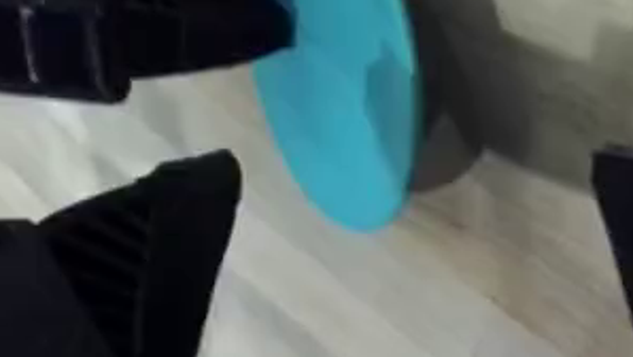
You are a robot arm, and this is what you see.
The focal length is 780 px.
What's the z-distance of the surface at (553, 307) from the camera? Somewhere near 25.2 cm.
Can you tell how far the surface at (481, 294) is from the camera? About 27.5 cm from the camera.
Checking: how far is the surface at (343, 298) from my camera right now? It's about 34.0 cm away.
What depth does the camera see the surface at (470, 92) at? About 24.0 cm.
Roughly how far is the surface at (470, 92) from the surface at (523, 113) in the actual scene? The distance is about 2.0 cm.
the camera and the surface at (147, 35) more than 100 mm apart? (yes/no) Yes
